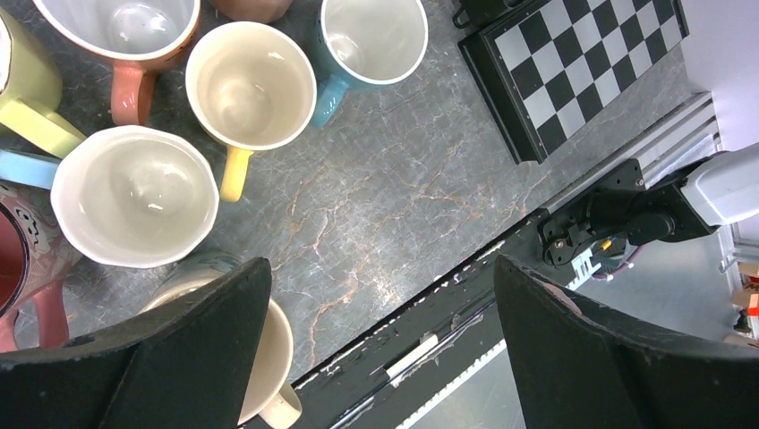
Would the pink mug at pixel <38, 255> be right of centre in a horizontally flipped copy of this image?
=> yes
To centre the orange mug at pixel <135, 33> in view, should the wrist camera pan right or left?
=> left
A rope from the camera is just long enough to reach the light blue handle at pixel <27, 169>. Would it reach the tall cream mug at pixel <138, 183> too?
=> no
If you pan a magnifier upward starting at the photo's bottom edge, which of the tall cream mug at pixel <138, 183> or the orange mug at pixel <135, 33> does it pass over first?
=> the tall cream mug
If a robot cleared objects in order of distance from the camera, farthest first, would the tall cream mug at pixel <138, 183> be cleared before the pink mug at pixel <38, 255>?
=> yes
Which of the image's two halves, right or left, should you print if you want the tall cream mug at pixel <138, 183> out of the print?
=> right
